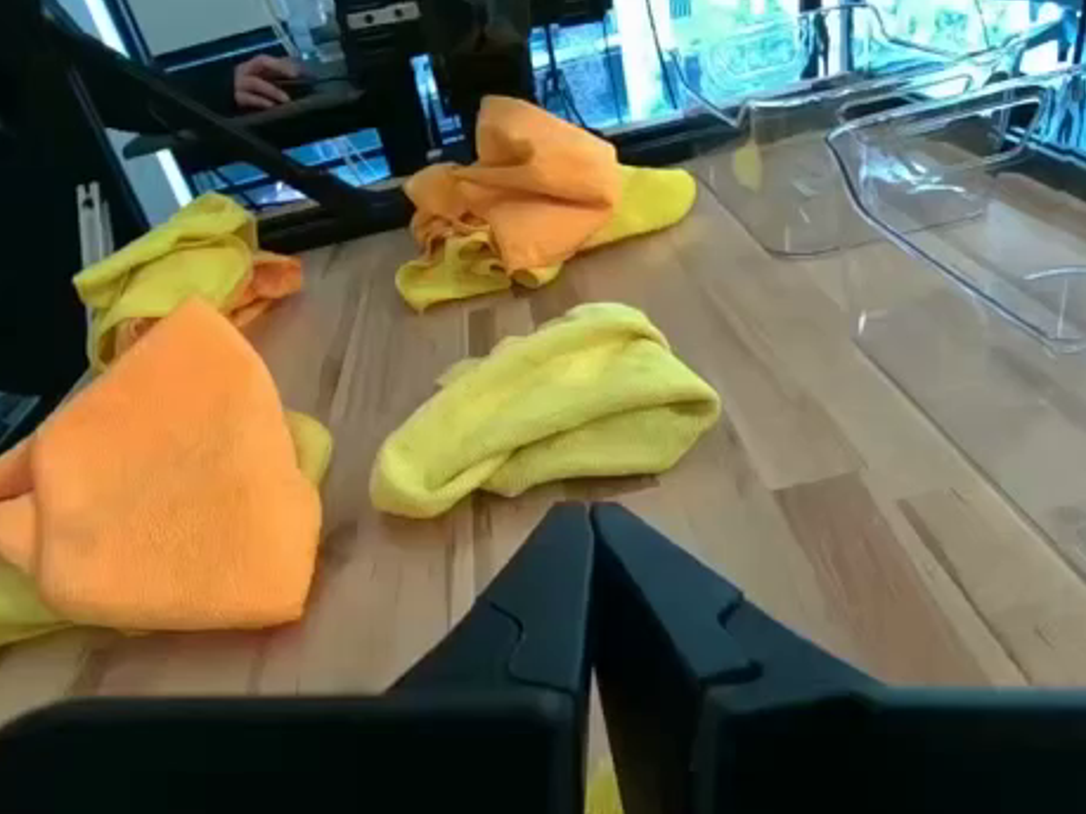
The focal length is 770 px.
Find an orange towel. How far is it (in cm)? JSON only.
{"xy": [147, 505], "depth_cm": 34.5}
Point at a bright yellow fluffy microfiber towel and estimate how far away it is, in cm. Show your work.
Location: (580, 403)
Edge pixels: (390, 433), (695, 374)
Apparent size = √((695 - 390)² + (433 - 374)²) = 311 px
Physical size ≈ 14.4 cm
Depth = focal length · physical size / apparent size = 770 · 14.4 / 311 = 35.7 cm
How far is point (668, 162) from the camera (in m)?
0.745
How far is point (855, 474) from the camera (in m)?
0.333
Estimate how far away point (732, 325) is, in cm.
46.2
